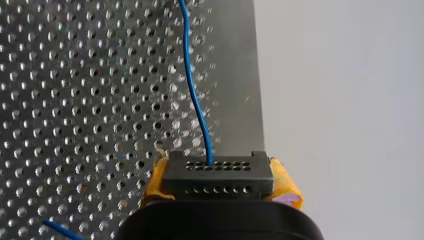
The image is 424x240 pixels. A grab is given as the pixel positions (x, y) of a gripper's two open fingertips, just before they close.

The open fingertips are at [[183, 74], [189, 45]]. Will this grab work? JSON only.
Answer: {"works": false, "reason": "too_narrow"}

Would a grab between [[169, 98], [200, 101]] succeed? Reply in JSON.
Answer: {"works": false, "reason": "misses"}

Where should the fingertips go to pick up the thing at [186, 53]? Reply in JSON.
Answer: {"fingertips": [[173, 58], [199, 57]]}

